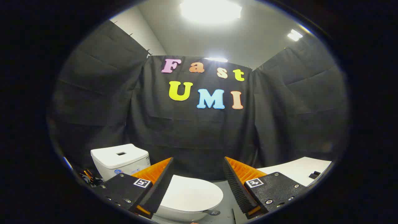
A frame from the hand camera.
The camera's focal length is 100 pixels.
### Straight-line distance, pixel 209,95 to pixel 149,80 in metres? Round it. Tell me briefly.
Roughly 0.9 meters.

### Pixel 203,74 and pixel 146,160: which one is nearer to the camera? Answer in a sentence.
Pixel 146,160 is in front.

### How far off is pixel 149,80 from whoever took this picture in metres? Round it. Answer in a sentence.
Its depth is about 1.2 meters.

